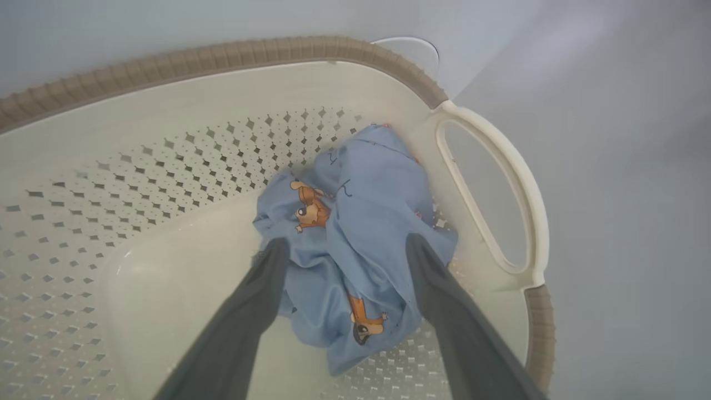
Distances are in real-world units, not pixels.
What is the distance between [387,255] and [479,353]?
9.7cm

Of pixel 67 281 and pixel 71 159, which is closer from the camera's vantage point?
pixel 71 159

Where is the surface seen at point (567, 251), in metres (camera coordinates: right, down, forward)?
(0.245, 0.067, 0.305)

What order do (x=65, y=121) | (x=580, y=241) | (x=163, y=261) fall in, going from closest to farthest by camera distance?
1. (x=65, y=121)
2. (x=163, y=261)
3. (x=580, y=241)

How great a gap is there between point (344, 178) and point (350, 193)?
1.1 centimetres

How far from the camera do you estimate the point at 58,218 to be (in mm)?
148

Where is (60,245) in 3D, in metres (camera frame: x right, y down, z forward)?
(-0.184, 0.032, 0.159)

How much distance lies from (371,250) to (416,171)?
2.28 inches

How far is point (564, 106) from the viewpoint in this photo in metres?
0.378

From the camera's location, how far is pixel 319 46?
0.144 metres

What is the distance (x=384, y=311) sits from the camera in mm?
171

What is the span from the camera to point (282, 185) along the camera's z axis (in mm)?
210

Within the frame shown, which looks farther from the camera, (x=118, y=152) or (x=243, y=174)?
(x=243, y=174)

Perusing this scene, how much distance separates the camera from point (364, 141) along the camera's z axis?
0.570 ft

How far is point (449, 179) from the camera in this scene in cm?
16.7

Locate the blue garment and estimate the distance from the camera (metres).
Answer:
[361,222], 0.160 metres

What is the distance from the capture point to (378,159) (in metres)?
0.168

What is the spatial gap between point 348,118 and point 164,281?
0.680 feet
